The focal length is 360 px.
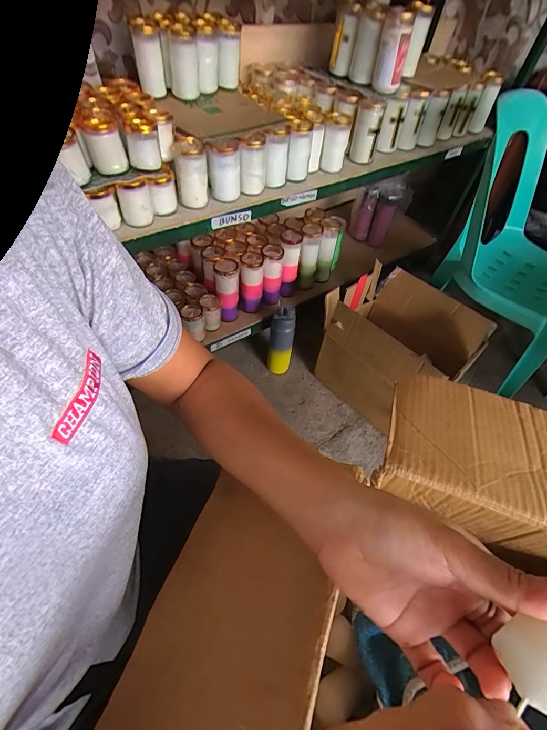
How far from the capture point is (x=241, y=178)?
0.820 m

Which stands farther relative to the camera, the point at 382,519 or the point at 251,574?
the point at 251,574

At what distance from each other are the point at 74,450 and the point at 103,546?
0.067m

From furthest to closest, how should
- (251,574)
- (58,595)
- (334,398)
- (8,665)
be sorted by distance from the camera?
(334,398), (251,574), (58,595), (8,665)

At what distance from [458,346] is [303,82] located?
0.919 metres

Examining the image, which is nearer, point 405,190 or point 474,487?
point 474,487

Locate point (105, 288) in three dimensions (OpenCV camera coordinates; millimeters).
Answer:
(-113, -51, 241)

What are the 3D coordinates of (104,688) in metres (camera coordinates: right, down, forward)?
(-0.163, 0.312, 0.337)

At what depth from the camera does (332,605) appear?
0.844 ft

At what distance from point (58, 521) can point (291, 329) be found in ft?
3.214

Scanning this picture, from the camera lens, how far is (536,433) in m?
0.388

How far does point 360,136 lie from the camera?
3.297 ft

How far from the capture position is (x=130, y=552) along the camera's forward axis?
0.292 meters

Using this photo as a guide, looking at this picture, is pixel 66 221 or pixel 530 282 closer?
pixel 66 221

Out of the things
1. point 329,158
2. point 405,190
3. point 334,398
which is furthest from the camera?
point 405,190

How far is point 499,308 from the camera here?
3.357 feet

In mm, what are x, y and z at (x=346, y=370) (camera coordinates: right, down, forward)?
(233, 19, 1154)

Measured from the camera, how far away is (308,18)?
1.257m

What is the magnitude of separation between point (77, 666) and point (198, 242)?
1.098 m

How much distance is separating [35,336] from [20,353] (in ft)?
0.039

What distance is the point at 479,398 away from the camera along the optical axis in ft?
1.340

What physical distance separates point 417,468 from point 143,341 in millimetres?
262

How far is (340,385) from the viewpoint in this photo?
120.8cm
